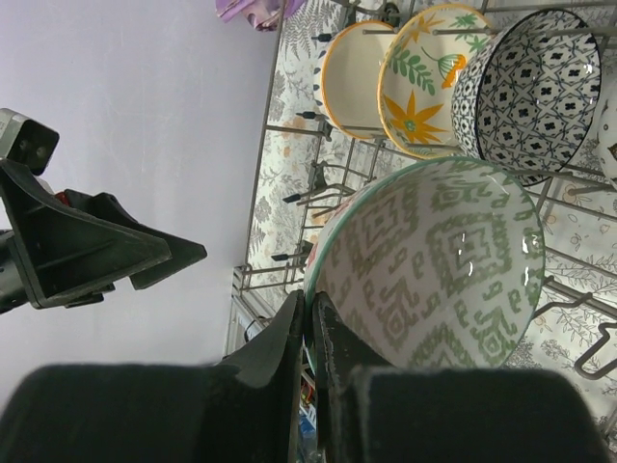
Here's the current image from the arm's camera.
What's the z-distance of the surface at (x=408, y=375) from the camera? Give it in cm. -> 3.3 cm.
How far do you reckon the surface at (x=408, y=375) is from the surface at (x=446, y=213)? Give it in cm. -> 16.8 cm.
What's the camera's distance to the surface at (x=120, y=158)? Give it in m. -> 0.666 m.
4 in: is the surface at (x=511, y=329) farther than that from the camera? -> Yes.
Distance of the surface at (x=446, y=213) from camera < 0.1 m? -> No.
